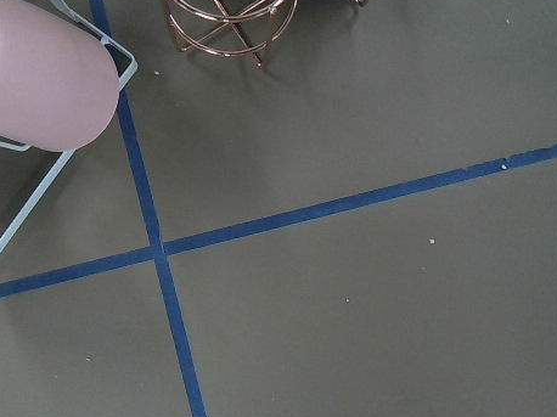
(1) So is the point at column 248, row 292 further from the camera than 0.27 m, would you say?
Solution: yes
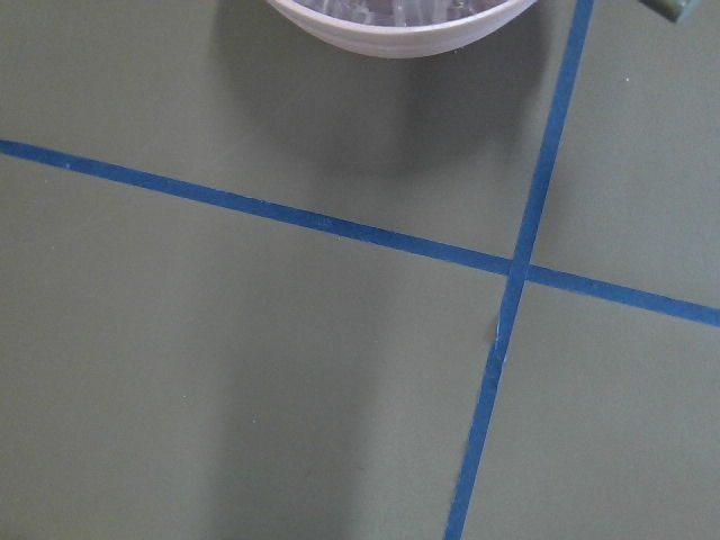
(2) So is the point at column 520, row 223 further from the camera than 0.2 m, would you say?
Solution: yes
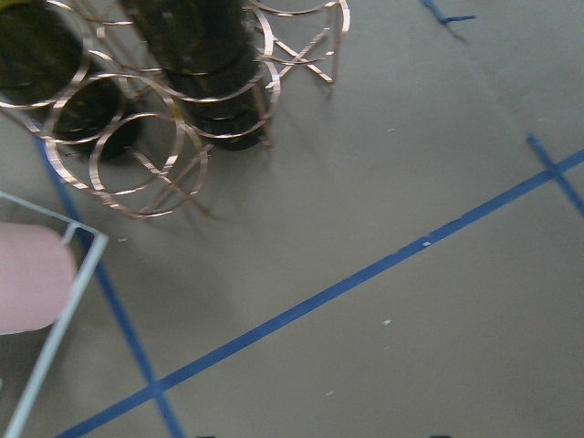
(3) So is the point at column 166, row 166 further from the camera than 0.23 m, would you say?
Solution: yes
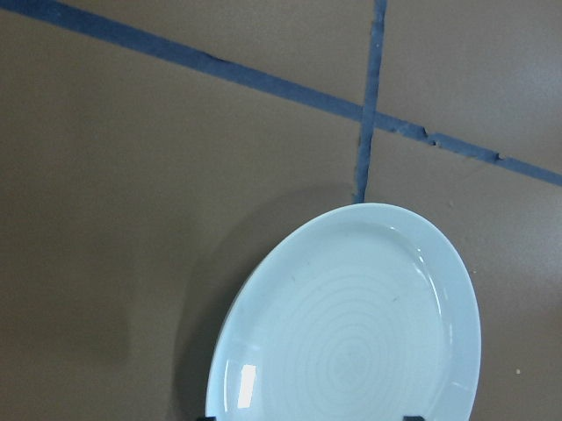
(4) So is the point at column 316, row 338 further from the camera than 0.5 m, would you say?
Solution: no
